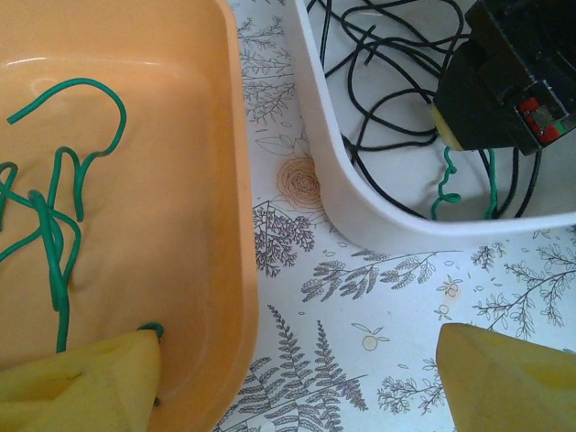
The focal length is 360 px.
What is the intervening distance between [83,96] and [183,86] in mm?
62

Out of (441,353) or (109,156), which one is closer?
(441,353)

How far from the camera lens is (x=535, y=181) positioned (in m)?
0.235

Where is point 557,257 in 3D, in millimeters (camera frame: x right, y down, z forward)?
(184, 29, 240)

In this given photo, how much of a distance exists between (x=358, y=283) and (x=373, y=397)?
60 mm

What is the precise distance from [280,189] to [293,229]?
0.028 meters

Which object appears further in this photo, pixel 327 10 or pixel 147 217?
pixel 327 10

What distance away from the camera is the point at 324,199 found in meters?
0.211

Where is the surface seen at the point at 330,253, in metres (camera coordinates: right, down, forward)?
(0.025, 0.023, 0.212)

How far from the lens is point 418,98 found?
0.916ft

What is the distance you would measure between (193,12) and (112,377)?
0.688 ft

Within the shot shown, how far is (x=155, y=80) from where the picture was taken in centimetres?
23.7

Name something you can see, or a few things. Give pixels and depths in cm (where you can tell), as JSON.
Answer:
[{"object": "orange tray", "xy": [244, 269], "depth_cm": 13.3}, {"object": "white tray", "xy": [362, 214], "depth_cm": 17.3}, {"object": "green cable", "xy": [59, 269]}, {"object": "patterned table", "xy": [362, 324], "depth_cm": 19.7}]

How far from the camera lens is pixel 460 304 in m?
0.212

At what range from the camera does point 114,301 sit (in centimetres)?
17.7

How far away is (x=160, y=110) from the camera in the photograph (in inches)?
9.05

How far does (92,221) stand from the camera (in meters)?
0.192

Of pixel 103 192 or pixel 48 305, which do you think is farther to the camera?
pixel 103 192
